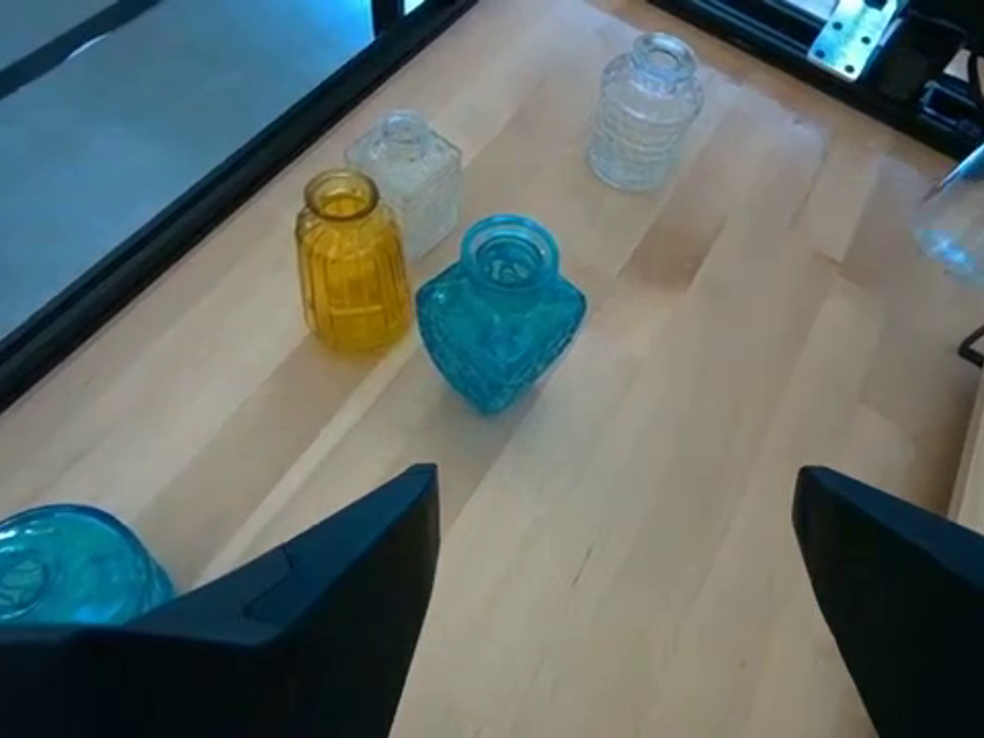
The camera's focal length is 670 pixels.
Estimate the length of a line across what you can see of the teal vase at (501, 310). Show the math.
True size ≈ 7.6 cm
Opposite edges: (451, 265), (554, 358)
Size in pixels = √((554 - 451)² + (358 - 265)²) = 139 px
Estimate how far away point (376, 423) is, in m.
0.396
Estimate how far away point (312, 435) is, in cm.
38.6
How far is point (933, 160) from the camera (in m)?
0.605
